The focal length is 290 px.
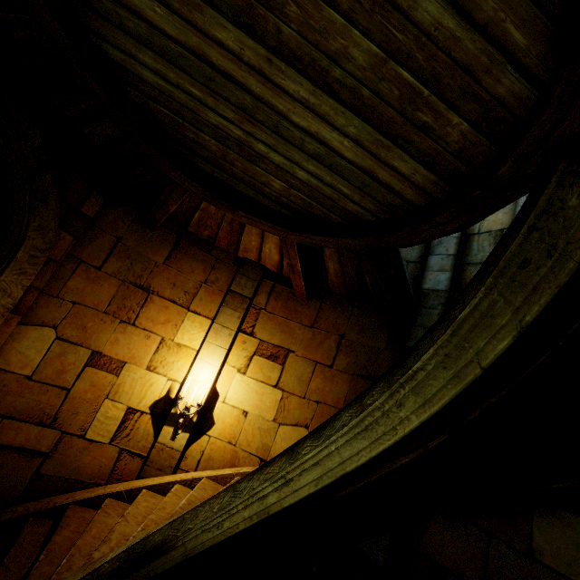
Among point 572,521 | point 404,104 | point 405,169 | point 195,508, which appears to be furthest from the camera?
point 572,521

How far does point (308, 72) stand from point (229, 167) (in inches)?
56.5

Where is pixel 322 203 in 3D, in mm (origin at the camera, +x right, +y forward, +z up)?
(342, 3086, 921)

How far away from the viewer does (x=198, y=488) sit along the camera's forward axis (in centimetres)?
420

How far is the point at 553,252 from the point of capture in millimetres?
1613

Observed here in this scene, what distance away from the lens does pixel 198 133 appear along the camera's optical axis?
111 inches

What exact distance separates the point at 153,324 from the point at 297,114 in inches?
180

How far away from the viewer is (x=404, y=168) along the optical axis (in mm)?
2297

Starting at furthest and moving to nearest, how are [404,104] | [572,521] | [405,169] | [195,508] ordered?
[572,521] → [195,508] → [405,169] → [404,104]

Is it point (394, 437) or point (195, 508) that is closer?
point (394, 437)

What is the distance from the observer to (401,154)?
2.20 metres

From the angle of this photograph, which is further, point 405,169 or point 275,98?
point 405,169

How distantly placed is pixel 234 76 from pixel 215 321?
4.27m

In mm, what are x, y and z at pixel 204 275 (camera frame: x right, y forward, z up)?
(-1746, 5914, 305)

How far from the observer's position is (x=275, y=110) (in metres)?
2.25

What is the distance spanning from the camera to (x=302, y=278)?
15.9 feet

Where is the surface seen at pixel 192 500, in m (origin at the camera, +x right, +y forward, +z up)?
(-1.27, 3.78, -2.75)

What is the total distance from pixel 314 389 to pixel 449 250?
3.54 metres

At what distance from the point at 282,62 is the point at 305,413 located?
4.98 m

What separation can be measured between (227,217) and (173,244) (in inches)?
63.9

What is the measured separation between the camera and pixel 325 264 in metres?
5.00

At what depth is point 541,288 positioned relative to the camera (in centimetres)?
165

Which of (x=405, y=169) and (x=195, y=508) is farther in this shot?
(x=195, y=508)
